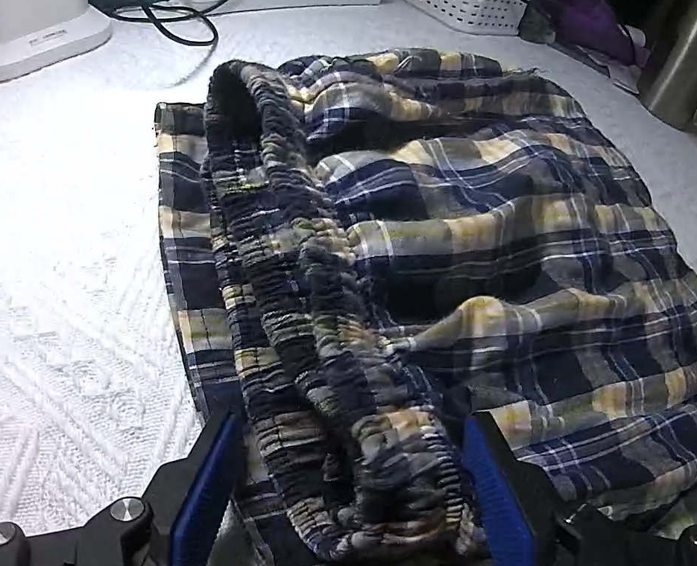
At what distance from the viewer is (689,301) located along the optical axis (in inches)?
6.89

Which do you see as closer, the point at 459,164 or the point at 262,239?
the point at 262,239

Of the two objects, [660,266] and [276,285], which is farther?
[660,266]

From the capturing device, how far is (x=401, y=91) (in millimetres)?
156

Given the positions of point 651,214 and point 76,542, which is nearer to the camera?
point 76,542

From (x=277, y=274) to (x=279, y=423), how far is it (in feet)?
0.127

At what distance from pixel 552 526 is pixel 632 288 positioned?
4.87 inches

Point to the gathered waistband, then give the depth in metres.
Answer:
(295, 290), 0.114 metres

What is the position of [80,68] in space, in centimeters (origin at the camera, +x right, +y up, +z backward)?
(-15.9, 13.0, -21.8)

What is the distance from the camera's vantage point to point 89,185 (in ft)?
0.532

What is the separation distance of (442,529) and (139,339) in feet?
0.331

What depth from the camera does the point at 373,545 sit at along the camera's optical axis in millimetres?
92

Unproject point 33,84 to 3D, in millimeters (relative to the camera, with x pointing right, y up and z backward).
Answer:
(-182, 118, -201)

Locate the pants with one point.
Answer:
(473, 275)

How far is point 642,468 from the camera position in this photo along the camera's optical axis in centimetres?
11.0

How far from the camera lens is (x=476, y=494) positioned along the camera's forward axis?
0.308 ft

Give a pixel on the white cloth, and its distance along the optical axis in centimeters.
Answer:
(5, 290), 12.5 centimeters

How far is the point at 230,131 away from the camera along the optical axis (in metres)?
0.144

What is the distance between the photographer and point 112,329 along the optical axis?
5.03 inches
